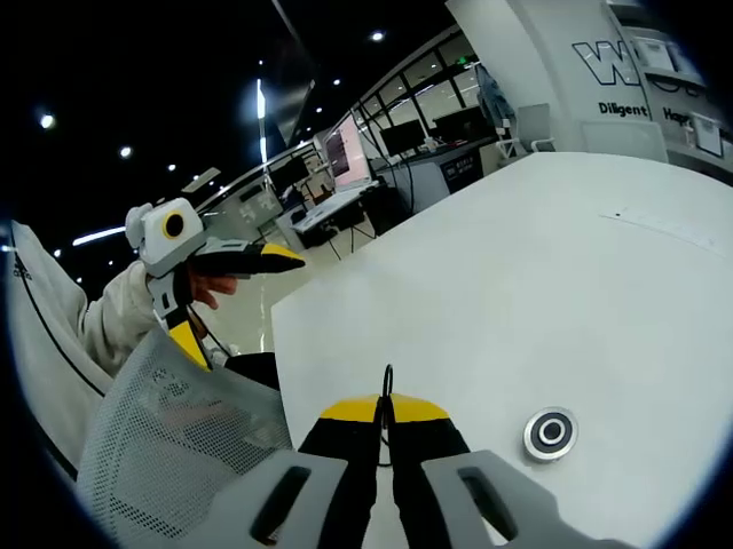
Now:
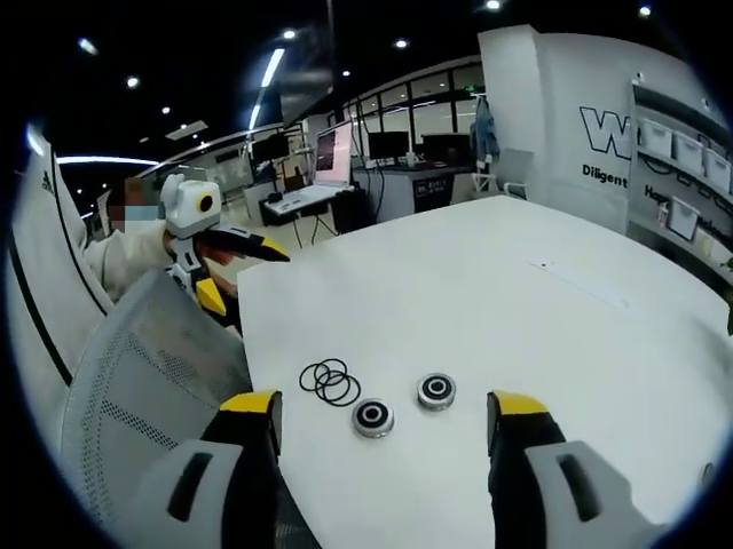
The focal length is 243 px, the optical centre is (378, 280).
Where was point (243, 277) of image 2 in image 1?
[275, 311]
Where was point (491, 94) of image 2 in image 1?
[485, 58]
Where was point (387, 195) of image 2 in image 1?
[417, 185]
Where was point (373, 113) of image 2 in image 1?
[379, 113]
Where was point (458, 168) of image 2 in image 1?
[480, 141]
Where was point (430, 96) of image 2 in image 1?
[426, 80]
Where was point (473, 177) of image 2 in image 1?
[498, 146]
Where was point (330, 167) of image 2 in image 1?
[346, 169]
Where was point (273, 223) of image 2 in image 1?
[312, 244]
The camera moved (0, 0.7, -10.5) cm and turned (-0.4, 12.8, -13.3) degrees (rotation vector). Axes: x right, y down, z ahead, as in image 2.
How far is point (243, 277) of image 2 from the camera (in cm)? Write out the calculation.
Same point in image 1: (275, 311)
Lens distortion: too large to triangulate
Depth ≈ 54.6 cm
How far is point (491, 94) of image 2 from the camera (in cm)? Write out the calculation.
Same point in image 1: (485, 58)
Lens distortion: too large to triangulate
Depth ≈ 177.8 cm
